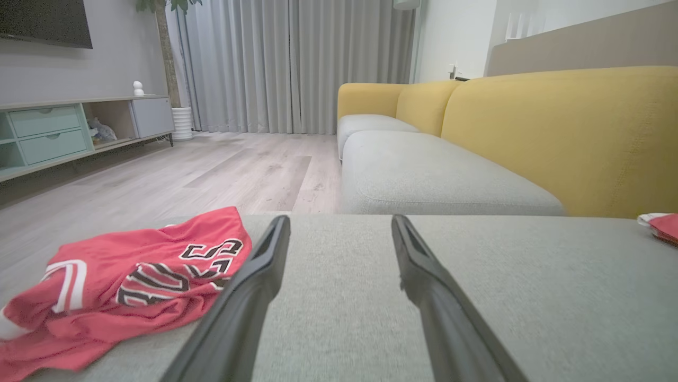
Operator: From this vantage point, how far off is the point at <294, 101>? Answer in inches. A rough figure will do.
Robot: Depth: 137 in.
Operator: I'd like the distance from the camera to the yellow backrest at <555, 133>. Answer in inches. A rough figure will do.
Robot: 30 in.
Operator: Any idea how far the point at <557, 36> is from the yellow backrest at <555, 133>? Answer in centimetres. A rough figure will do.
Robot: The distance is about 73 cm.
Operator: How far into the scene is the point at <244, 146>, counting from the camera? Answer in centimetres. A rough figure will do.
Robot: About 276 cm.
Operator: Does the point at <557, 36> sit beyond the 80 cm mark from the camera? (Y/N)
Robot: Y
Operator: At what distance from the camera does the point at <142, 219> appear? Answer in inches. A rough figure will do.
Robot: Roughly 47 in.
